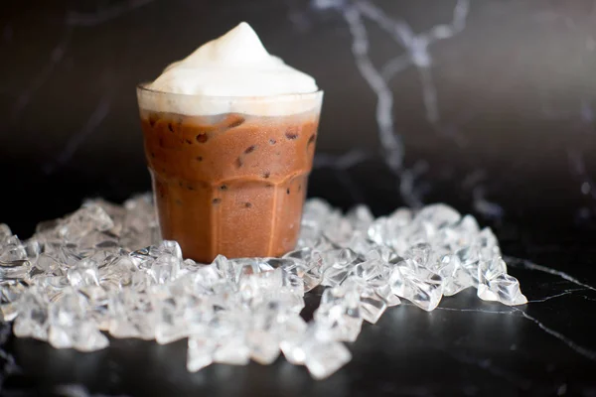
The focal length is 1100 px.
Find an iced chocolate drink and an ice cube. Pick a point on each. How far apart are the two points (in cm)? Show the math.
Iced chocolate drink: at (230, 151), depth ≈ 51.8 cm
Ice cube: at (417, 286), depth ≈ 50.5 cm
Offset in the image plane ≈ 10.7 cm
Depth offset = 51.8 − 50.5 = 1.3 cm
Distance = √(offset in the image plane² + depth offset²) = √(10.7² + 1.3²) = 10.8 cm
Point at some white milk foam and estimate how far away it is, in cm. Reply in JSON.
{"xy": [230, 81], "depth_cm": 50.7}
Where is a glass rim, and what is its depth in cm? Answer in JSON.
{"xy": [227, 97], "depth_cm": 50.3}
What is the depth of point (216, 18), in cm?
68.2
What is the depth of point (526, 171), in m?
0.700
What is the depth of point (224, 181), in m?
0.525
